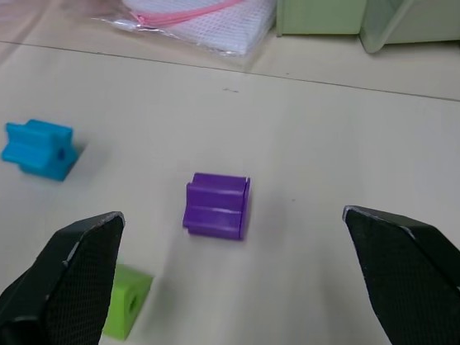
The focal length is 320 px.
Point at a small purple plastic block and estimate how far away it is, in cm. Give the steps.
Pixel: (216, 206)
Opposite edges: (186, 203), (247, 209)
Size in pixels = sqrt((247 - 186)^2 + (209 - 203)^2) = 61 px
Physical size: about 3.1 cm
Depth = focal length * physical size / size in pixels = 320 * 3.1 / 61 = 16.3 cm
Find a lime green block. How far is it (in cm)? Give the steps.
Pixel: (125, 301)
Opposite edges: (115, 338), (135, 269)
Size in pixels = sqrt((135 - 115)^2 + (338 - 269)^2) = 72 px
Physical size: about 3.2 cm
Depth = focal length * physical size / size in pixels = 320 * 3.2 / 72 = 14.2 cm
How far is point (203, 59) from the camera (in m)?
0.272
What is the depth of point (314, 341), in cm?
13.5
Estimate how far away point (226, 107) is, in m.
0.234
